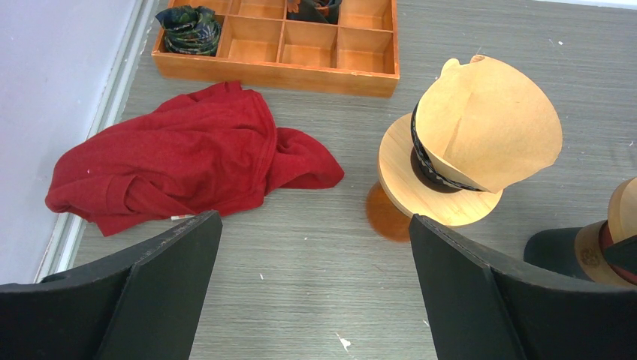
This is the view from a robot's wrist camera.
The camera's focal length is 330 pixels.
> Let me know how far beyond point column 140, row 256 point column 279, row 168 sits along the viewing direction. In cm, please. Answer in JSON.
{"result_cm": 30.4}
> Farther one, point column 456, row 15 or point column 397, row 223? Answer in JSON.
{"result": "point column 456, row 15"}
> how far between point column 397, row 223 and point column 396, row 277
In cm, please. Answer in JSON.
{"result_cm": 6.6}
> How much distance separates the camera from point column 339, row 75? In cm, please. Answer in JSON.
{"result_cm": 45.6}
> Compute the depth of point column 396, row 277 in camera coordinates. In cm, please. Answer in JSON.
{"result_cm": 39.6}
